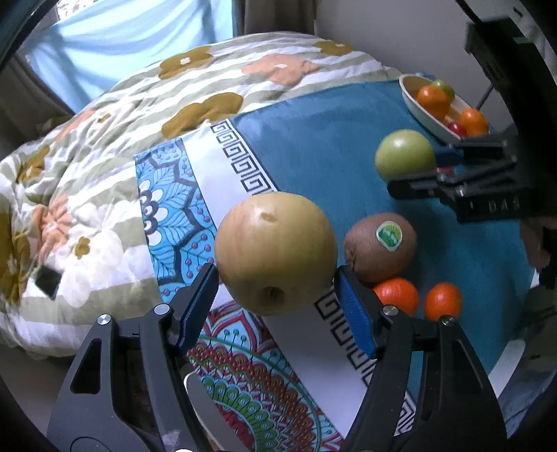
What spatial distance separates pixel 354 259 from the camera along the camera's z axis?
0.135 m

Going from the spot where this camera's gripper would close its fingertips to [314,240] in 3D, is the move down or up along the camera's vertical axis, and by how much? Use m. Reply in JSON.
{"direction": "up", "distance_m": 0.023}

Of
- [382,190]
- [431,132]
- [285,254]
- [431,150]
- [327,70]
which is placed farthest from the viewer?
[327,70]

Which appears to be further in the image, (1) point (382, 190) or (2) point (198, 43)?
(2) point (198, 43)

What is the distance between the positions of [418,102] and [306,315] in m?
0.340

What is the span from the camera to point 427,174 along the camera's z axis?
4.73 inches

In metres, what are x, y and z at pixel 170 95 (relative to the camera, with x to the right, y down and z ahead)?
(-0.384, -0.422, 0.618)

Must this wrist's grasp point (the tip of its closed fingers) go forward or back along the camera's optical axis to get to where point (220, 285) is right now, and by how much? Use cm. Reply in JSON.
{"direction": "forward", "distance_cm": 2.1}

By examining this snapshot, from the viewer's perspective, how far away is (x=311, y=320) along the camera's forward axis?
0.140 meters

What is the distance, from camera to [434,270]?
15.2 centimetres

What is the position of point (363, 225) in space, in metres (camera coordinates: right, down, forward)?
(0.061, 0.009, 0.142)

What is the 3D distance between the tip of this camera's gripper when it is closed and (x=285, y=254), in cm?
4.4

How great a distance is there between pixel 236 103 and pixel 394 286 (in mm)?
603

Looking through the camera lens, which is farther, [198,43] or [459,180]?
[198,43]

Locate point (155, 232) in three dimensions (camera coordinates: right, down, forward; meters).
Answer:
(-0.110, 0.018, 0.171)

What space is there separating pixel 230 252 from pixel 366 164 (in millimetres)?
176

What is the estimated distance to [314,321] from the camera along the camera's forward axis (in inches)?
5.50

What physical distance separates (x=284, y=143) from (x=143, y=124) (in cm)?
58.5

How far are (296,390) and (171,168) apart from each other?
237 mm

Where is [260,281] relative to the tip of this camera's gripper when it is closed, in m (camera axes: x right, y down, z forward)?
(-0.007, -0.004, -0.037)

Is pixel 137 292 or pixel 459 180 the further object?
pixel 137 292

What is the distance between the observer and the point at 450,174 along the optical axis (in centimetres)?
10.3

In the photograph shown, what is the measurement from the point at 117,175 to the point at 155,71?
0.626 m

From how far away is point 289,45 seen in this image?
784 mm

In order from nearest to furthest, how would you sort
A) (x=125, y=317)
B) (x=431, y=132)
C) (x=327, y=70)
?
(x=431, y=132) < (x=125, y=317) < (x=327, y=70)

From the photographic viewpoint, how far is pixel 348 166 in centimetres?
20.8

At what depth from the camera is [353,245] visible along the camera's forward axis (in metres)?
0.138
